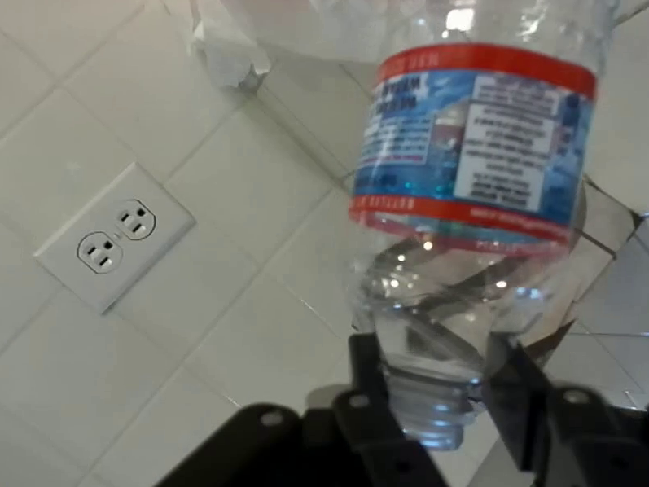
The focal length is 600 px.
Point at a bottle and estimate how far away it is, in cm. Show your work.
Pixel: (468, 176)
Opposite edges: (354, 192), (571, 233)
Span in pixels = sqrt((571 - 354)**2 + (233 - 192)**2) = 221 px
Actual span ~ 5.4 cm
Depth = focal length * actual span / span in pixels = 600 * 5.4 / 221 = 14.7 cm
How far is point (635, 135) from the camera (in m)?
0.298
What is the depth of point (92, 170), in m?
0.483
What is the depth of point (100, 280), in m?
0.478
